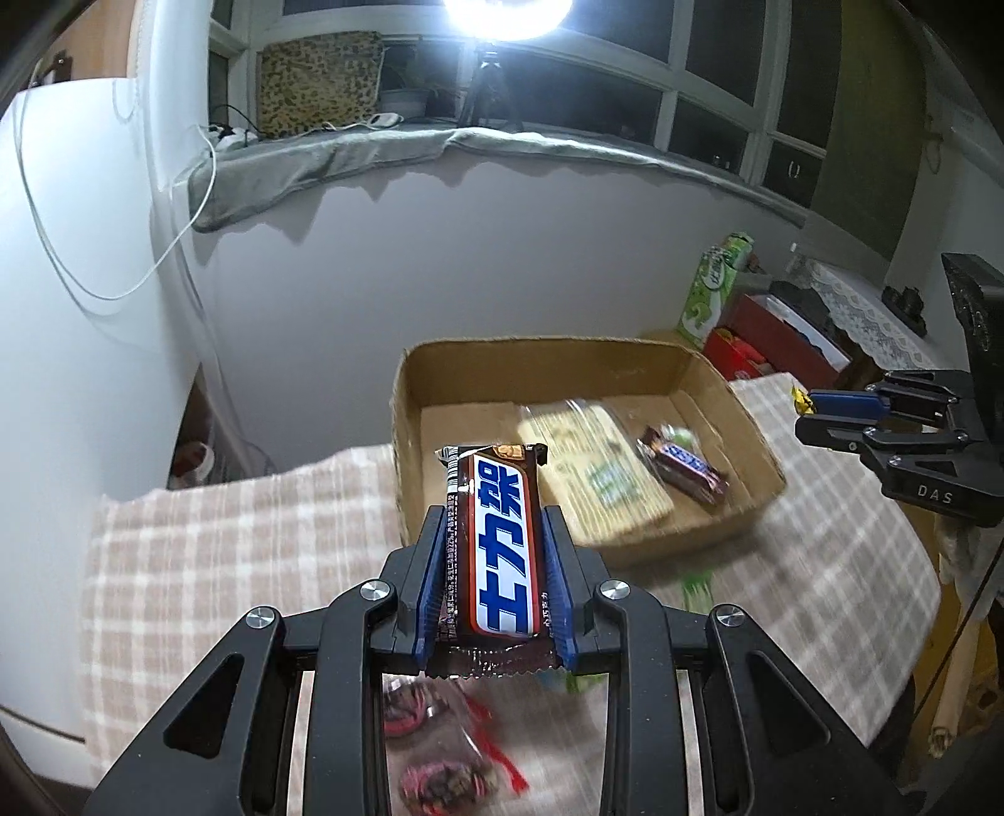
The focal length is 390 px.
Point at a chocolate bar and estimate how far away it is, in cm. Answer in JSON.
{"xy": [496, 582], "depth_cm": 9.4}
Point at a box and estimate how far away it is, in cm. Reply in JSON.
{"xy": [458, 392], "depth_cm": 31.1}
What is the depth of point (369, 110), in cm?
81.3
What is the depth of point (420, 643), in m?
0.068
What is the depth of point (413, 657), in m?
0.065
